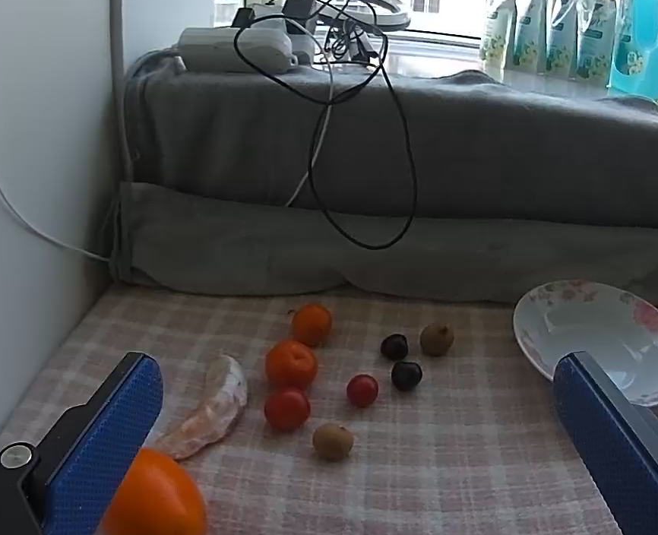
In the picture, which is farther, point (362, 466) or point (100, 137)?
point (100, 137)

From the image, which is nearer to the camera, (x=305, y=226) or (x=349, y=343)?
(x=349, y=343)

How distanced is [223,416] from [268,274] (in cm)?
17.6

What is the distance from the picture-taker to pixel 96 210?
446mm

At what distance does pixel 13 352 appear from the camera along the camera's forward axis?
32.6cm

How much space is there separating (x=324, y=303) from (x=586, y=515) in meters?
0.304

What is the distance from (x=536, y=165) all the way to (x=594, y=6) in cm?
51.3

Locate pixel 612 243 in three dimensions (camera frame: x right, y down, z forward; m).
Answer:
(0.310, -0.020, 0.445)

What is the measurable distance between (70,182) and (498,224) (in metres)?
0.429

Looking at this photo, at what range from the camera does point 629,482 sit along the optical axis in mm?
67

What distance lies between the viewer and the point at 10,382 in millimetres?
319

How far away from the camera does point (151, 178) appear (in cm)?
48.3

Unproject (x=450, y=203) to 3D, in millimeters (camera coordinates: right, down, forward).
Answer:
(125, -65, 469)

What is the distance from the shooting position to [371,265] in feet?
1.486

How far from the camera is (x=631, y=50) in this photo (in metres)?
0.643

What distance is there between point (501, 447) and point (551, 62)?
2.353 feet

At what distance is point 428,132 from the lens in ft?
1.424

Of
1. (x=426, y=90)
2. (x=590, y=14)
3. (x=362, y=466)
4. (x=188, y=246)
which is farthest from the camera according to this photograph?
(x=590, y=14)

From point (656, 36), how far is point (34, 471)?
0.910m

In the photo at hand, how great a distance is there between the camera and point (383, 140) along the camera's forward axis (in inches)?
17.49

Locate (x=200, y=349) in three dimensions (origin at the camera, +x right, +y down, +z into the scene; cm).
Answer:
(-11.2, 7.2, 39.3)

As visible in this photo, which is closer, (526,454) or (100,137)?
(526,454)

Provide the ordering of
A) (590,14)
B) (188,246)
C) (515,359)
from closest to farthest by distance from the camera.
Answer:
(515,359), (188,246), (590,14)
